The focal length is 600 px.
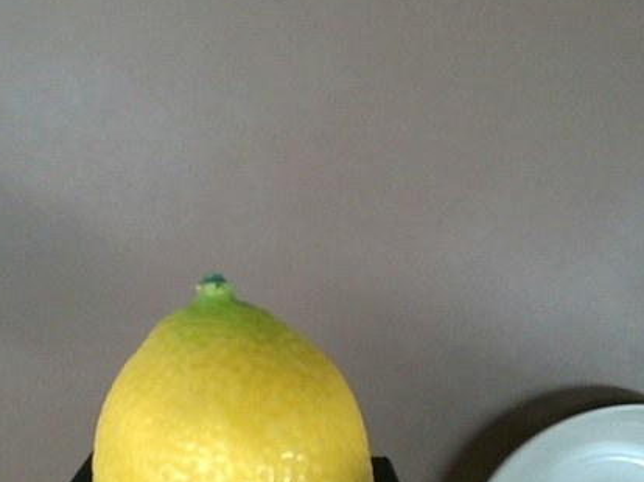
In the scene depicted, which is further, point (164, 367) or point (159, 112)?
point (159, 112)

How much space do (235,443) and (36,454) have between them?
0.297m

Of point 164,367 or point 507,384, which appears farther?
point 507,384

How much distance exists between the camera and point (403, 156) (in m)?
0.357

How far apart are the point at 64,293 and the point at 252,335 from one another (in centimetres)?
25.5

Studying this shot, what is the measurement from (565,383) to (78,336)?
292mm

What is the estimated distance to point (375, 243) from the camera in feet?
1.172

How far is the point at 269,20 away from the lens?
13.74 inches

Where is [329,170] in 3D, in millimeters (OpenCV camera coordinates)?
(4, -41, 354)

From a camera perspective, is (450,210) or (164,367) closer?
(164,367)

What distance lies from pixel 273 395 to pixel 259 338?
15mm

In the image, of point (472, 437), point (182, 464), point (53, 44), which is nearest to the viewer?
point (182, 464)

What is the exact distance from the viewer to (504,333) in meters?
0.364

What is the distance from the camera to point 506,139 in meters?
0.361

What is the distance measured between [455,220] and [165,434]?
27.5cm

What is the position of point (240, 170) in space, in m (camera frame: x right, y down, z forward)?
(-0.048, -0.041, 0.350)

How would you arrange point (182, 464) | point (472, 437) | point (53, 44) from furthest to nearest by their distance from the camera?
point (472, 437)
point (53, 44)
point (182, 464)

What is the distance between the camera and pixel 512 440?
36.6 cm

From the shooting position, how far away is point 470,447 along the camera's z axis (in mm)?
364

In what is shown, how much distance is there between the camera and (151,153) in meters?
0.346

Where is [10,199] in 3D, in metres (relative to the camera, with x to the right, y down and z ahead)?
(-0.182, -0.024, 0.341)

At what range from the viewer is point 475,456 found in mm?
365

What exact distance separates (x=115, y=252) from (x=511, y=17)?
0.265m
